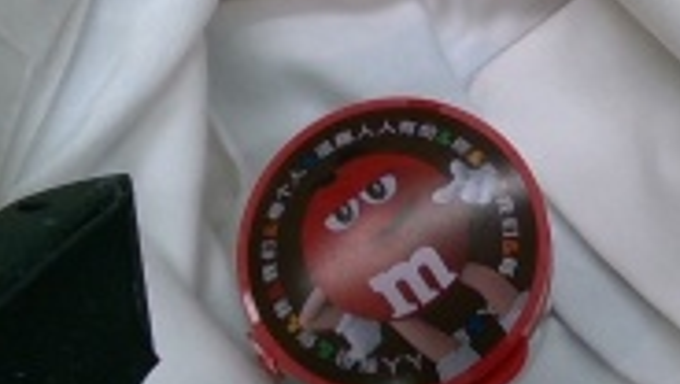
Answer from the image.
Taking depth into account, what's the distance between the spot at pixel (x=471, y=278) and the spot at pixel (x=456, y=252)? Tell me briefly.
Answer: roughly 6 mm
Where in the image do you see a round red candy tin, and how far from the camera (in mm)? It may not be in the frame, in which case answer 'skip'.
Answer: (x=397, y=252), 159 mm
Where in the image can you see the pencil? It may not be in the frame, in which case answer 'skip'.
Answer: skip
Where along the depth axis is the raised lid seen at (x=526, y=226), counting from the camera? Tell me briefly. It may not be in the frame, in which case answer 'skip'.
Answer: skip
